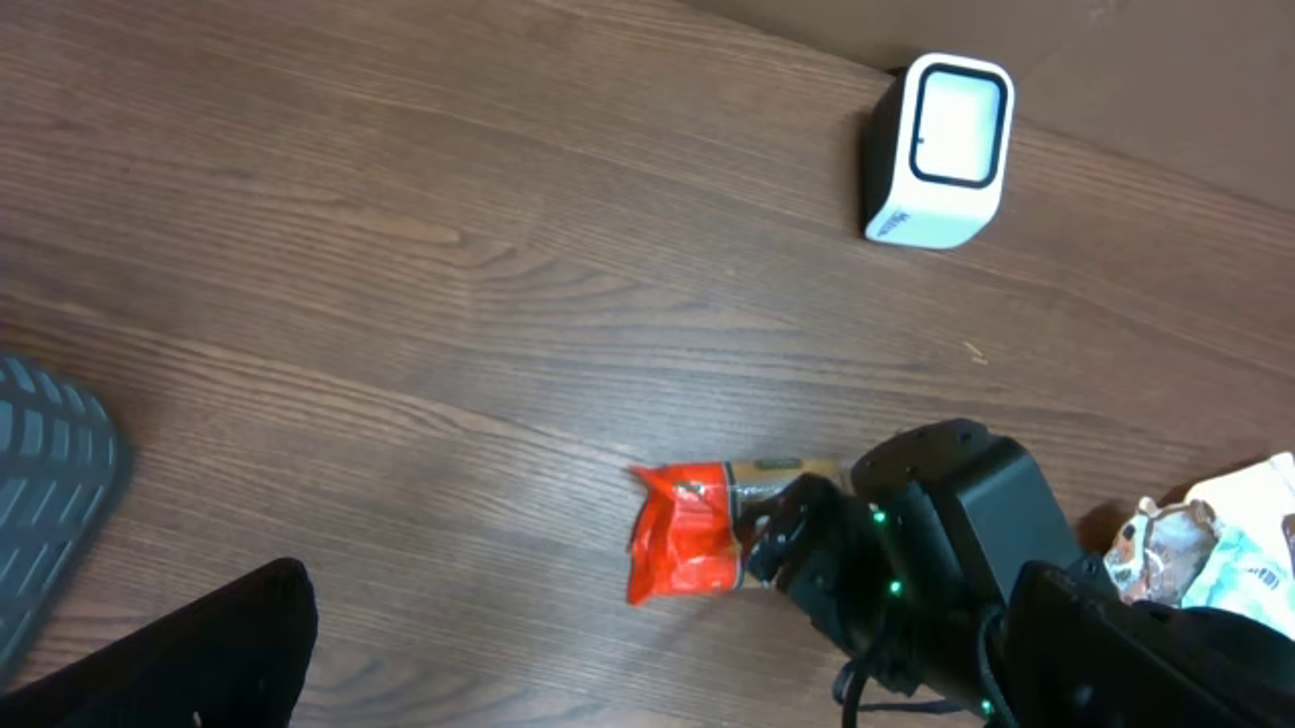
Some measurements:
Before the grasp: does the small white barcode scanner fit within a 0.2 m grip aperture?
yes
